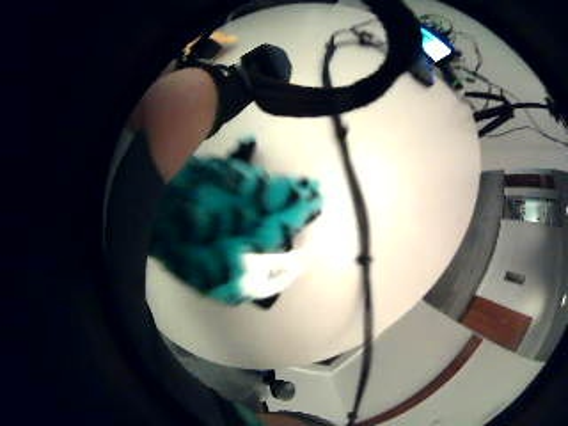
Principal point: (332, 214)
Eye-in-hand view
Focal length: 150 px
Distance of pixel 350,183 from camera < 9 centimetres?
Nope

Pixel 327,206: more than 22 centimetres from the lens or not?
Nope

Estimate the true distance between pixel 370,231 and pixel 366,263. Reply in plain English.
That's roughly 3.5 centimetres.

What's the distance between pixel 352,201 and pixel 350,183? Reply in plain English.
Around 1.8 centimetres.

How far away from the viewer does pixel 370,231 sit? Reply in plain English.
Somewhere near 15.3 centimetres.

